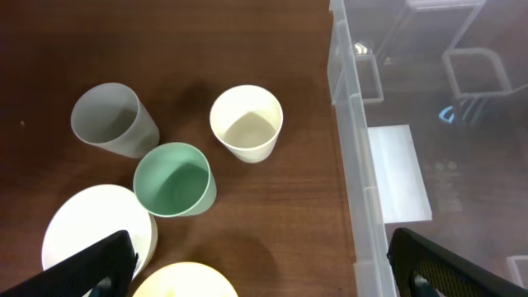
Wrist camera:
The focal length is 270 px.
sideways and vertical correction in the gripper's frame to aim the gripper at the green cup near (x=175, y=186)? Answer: left 0.114 m and down 0.120 m
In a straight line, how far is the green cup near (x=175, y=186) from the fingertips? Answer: about 0.271 m
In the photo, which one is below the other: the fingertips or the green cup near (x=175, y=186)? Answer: the fingertips
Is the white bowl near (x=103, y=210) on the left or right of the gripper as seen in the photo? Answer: left
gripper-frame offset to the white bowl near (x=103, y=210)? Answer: left 0.199 m, down 0.140 m and forward 0.190 m
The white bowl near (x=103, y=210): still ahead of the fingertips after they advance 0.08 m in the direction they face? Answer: yep
